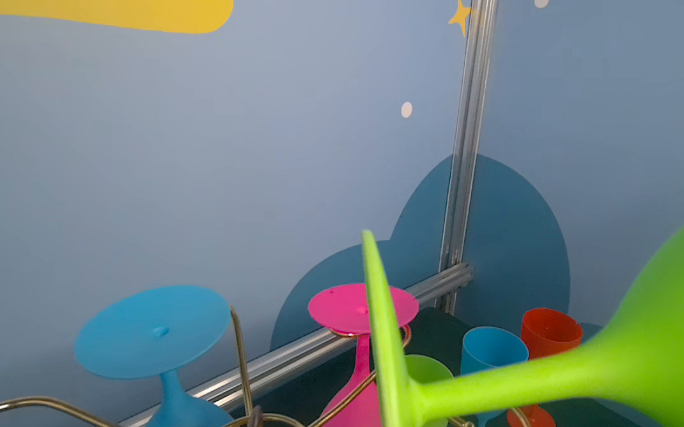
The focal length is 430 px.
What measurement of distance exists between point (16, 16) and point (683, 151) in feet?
2.486

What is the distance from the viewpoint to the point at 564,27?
64.3 centimetres

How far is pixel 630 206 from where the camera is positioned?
609mm

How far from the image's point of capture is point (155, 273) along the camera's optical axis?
53.2cm

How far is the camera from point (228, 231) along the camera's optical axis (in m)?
0.574

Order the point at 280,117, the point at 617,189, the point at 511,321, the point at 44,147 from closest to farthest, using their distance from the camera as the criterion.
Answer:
the point at 44,147 < the point at 280,117 < the point at 617,189 < the point at 511,321

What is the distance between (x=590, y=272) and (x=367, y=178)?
410 mm

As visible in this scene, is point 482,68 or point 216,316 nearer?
point 216,316

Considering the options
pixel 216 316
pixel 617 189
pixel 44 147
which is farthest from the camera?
pixel 617 189

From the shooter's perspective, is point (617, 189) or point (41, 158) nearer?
point (41, 158)

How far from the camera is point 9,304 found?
455 millimetres

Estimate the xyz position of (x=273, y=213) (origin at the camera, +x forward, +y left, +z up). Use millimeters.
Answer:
(610, 86, -3)

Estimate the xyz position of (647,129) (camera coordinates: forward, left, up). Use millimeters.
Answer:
(573, -454, 115)

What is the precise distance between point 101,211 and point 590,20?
0.689m

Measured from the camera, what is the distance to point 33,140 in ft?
1.399

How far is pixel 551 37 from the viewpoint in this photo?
2.166 ft

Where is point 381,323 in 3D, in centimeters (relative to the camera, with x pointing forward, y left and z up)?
(8.6, -0.9, -2.1)

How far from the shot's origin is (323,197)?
65.3 centimetres

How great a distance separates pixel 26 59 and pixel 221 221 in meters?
0.233

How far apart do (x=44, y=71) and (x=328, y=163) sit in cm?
32.8

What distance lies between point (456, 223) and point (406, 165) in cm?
19.6

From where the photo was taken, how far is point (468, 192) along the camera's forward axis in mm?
843

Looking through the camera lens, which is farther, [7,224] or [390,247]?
[390,247]
